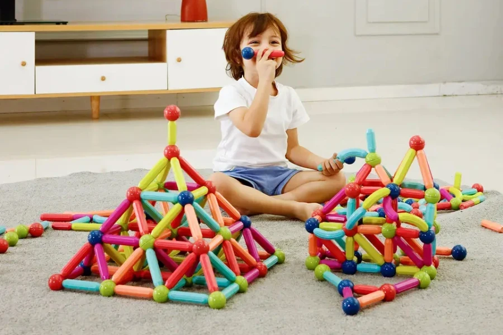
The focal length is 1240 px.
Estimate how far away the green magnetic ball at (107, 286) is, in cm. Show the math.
Endpoints: (107, 279), (107, 296)
True span ≈ 3.0 cm
Apparent span = 296 - 279 = 17 px
Depth = focal length · true span / apparent span = 1240 · 3.0 / 17 = 218.8 cm
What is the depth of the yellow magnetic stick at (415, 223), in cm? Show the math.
Endpoints: (398, 214), (428, 227)
True span ≈ 5.8 cm
Apparent span = √((428 - 398)² + (227 - 214)²) = 33 px
Depth = focal length · true span / apparent span = 1240 · 5.8 / 33 = 217.9 cm
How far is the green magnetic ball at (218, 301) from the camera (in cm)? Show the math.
Endpoints: (208, 299), (226, 299)
True span ≈ 3.1 cm
Apparent span = 226 - 208 = 18 px
Depth = focal length · true span / apparent span = 1240 · 3.1 / 18 = 213.6 cm
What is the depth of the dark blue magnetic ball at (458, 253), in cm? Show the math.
Endpoints: (459, 244), (459, 260)
True span ≈ 3.0 cm
Apparent span = 260 - 244 = 16 px
Depth = focal length · true span / apparent span = 1240 · 3.0 / 16 = 232.5 cm
